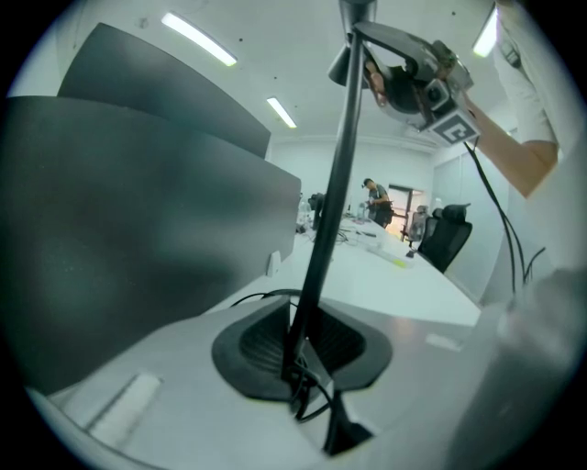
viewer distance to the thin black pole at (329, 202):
0.07m
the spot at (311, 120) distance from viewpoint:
3.49m
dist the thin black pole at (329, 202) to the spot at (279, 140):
5.24m
